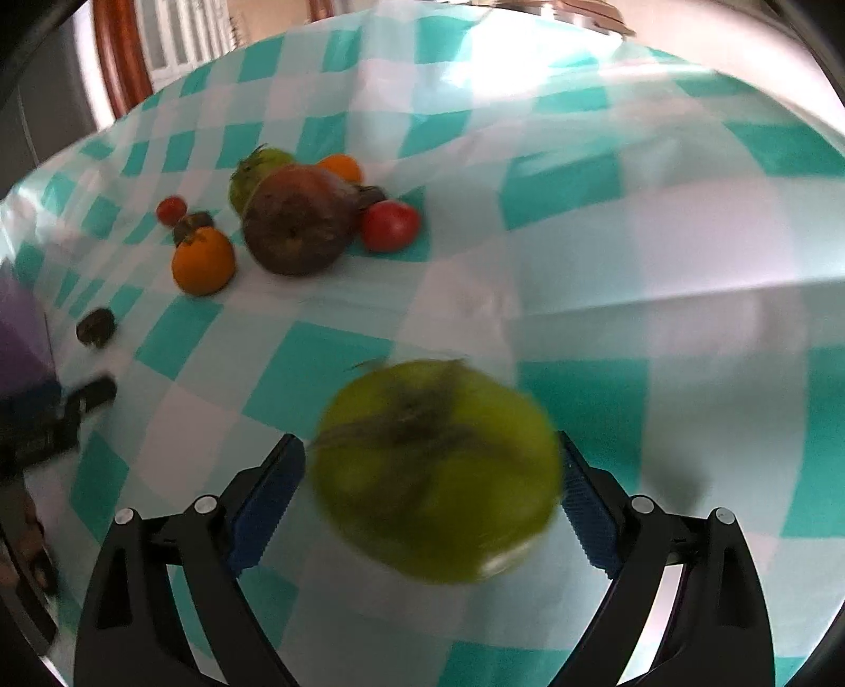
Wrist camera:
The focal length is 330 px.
### gripper aperture needed for the red tomato at 390,224? Measure in m. Just the number.
0.038

### Estimate depth: the brown fruit at 299,220. Measure in m. Just the number.
0.165

### Range to the red tomato at 390,224? Measure in m. Just the number.
0.188

